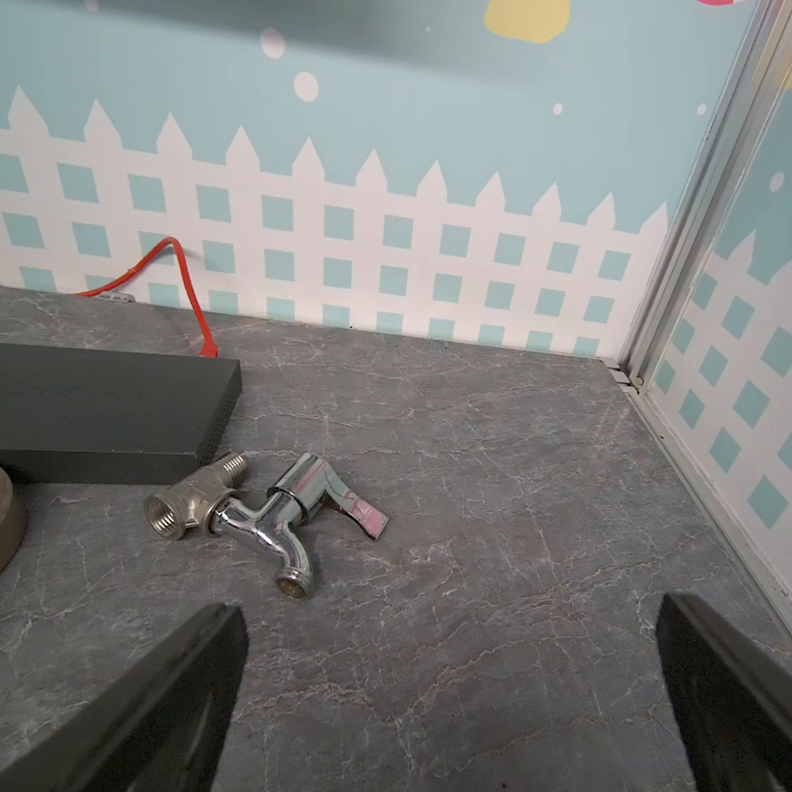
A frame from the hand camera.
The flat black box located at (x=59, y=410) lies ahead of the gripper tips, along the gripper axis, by 173 millimetres.
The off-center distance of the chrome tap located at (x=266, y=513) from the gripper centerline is 103 millimetres to the left.
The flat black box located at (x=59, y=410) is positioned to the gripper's left.
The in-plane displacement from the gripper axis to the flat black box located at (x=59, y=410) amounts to 245 millimetres to the left and 50 millimetres down.
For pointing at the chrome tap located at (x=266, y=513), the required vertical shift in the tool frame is down.
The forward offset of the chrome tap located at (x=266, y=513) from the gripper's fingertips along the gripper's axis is 126 millimetres.
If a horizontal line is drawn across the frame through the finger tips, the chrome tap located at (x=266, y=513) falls above it.
